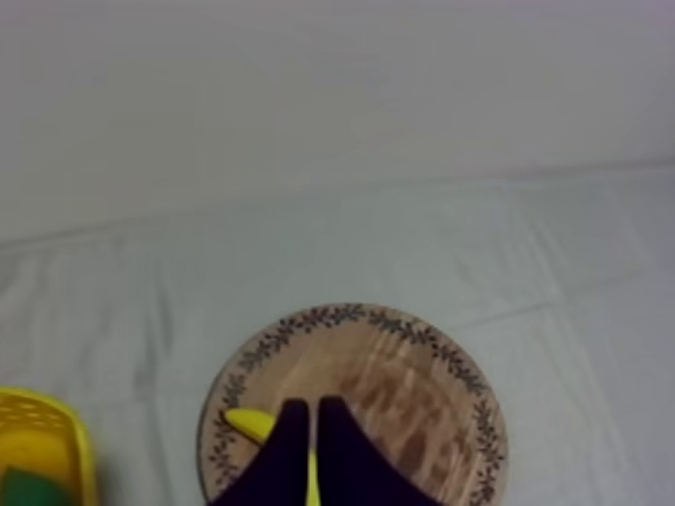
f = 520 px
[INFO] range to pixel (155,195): 23.5 inches
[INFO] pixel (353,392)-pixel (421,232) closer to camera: pixel (353,392)
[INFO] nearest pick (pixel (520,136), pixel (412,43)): pixel (412,43)
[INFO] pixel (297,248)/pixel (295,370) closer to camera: pixel (295,370)
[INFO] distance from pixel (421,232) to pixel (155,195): 13.8 inches
